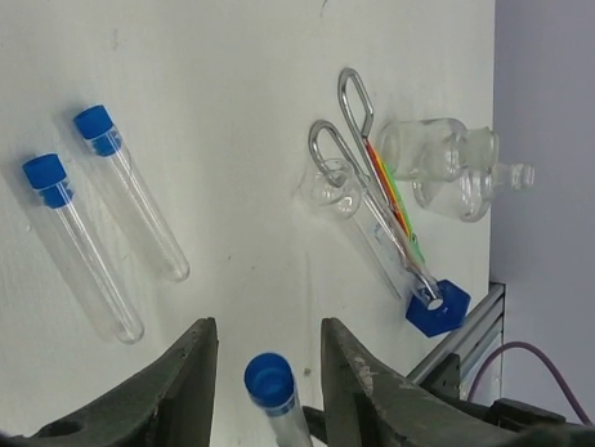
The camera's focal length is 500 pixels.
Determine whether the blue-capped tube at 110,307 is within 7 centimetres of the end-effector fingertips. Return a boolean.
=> false
